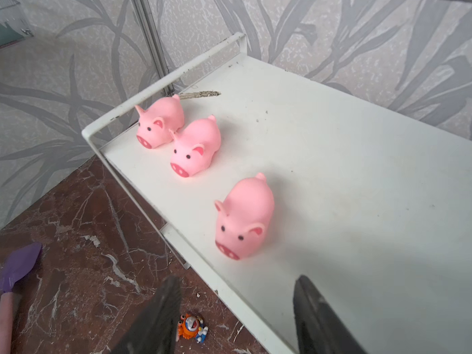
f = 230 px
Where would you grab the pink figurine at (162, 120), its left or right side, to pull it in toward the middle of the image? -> right
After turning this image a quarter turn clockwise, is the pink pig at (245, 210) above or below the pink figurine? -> below
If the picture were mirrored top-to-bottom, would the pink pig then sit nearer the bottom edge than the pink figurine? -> no
